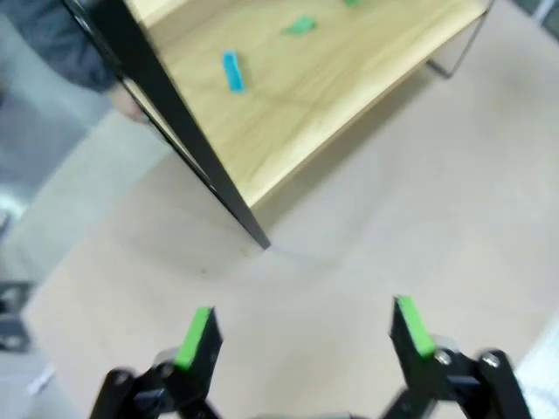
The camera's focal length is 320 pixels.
Measured in 3D, the distance from the spot at pixel (378,204) to the blue scrap at (232,72) is 0.245m.
Between the blue scrap at (232,72) and the spot at pixel (106,314), the one closer to the camera is the blue scrap at (232,72).
The spot at pixel (19,113) sits 1.589m from the camera.
From where the picture was taken, the spot at pixel (378,204) is about 0.401m away.
Relative to the camera, the spot at pixel (405,33) sits at a depth of 0.275m.
